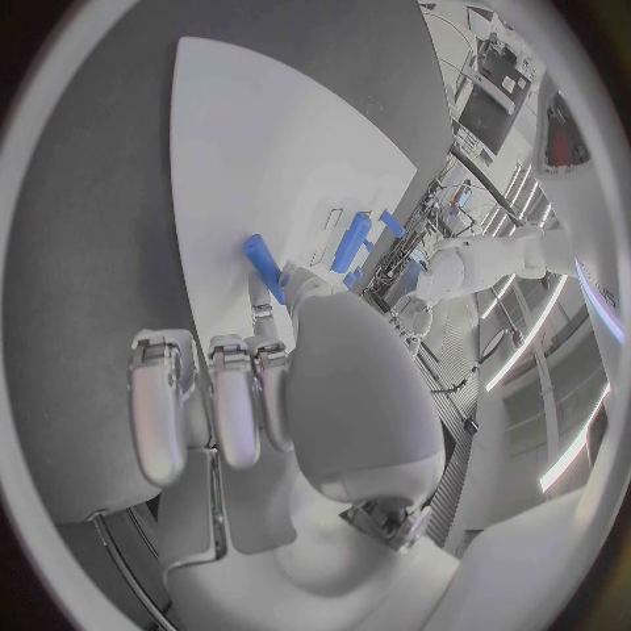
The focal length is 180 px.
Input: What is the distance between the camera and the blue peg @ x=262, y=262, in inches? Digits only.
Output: 4.6
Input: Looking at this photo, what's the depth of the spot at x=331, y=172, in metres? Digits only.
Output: 0.126
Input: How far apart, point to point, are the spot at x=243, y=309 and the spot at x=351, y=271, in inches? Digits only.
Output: 9.6
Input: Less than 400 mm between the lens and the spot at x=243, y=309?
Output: yep
